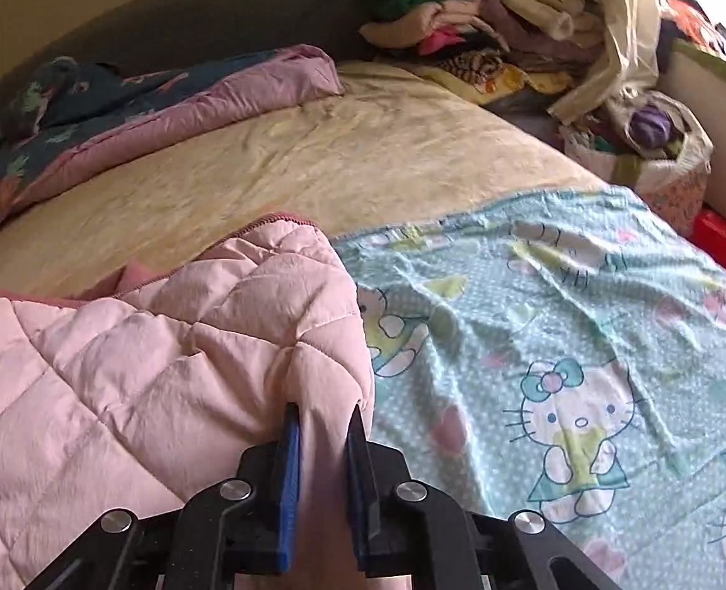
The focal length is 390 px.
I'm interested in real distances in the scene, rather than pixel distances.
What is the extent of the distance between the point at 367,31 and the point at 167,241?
4.755 ft

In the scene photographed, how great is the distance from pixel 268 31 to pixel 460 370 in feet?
5.492

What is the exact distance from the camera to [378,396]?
0.244 meters

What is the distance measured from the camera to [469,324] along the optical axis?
0.272 metres

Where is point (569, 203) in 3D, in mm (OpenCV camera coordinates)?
(237, -106, 389)

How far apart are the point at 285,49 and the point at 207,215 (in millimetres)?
767

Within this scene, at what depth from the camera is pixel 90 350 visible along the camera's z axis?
0.147 metres

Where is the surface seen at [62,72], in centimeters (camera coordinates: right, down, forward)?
(-96.1, -77.3, 83.2)

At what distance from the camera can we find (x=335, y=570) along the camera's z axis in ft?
0.262

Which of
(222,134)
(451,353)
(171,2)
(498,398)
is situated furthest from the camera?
(171,2)

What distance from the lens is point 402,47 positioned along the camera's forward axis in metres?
1.244

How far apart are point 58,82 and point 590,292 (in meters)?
1.488

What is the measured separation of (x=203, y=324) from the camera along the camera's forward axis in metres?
0.149

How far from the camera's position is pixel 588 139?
1044 mm

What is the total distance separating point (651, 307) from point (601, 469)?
157 millimetres

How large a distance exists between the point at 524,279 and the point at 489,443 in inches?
6.12

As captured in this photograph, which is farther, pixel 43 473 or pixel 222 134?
pixel 222 134

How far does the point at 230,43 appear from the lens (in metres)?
1.330

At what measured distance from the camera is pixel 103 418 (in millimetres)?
119

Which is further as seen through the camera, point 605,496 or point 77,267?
point 77,267

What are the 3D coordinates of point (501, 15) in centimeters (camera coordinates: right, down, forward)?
(51.5, -98.7, 104.0)

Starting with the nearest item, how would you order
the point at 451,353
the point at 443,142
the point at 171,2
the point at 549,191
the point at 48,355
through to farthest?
the point at 48,355 → the point at 451,353 → the point at 549,191 → the point at 443,142 → the point at 171,2
